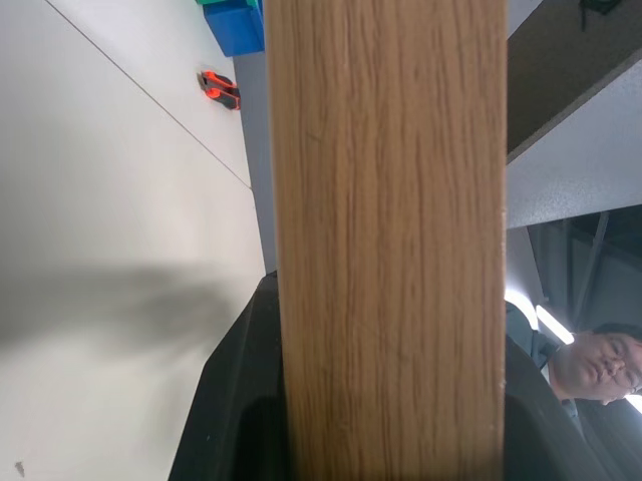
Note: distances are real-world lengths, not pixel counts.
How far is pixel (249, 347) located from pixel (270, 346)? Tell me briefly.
It comes to 0.3 centimetres.
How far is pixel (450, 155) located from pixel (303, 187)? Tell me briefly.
I get 2.0 centimetres.
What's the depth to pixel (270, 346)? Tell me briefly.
Approximately 6.6 centimetres.
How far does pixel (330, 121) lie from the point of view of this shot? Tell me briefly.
I'd say 5.3 centimetres.
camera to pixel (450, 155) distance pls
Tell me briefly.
Its depth is about 5.3 centimetres.
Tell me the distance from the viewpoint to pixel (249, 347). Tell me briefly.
Approximately 6.6 centimetres.
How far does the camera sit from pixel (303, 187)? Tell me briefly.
Pixel (303, 187) sits about 5.4 centimetres away.
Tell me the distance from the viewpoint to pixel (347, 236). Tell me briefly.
Somewhere near 5.3 centimetres.
